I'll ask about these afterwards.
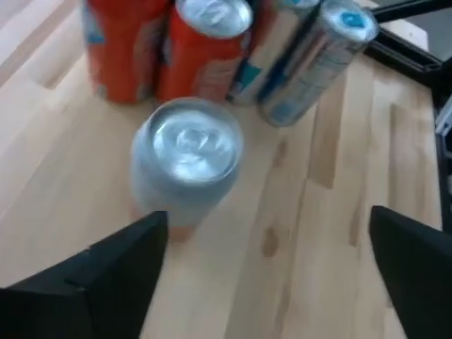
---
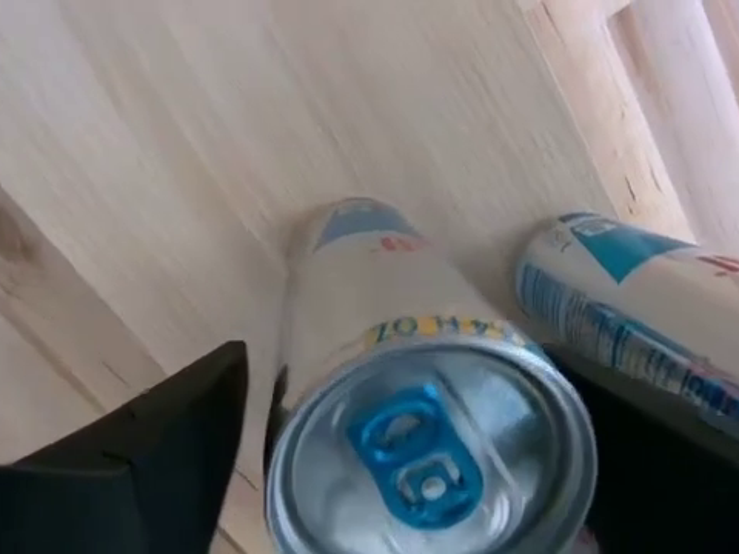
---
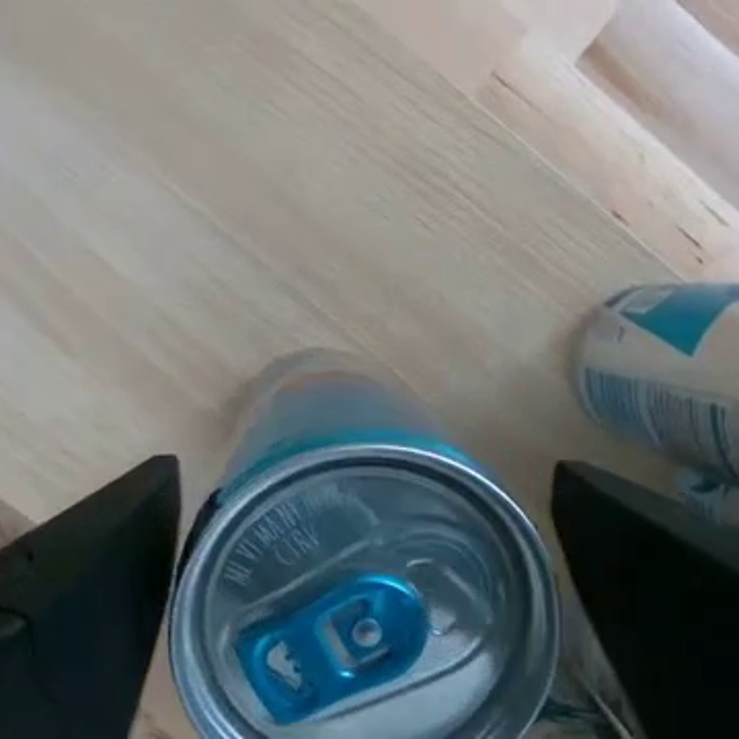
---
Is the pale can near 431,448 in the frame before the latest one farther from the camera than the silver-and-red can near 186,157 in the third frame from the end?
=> no
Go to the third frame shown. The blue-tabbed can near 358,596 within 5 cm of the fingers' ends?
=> yes
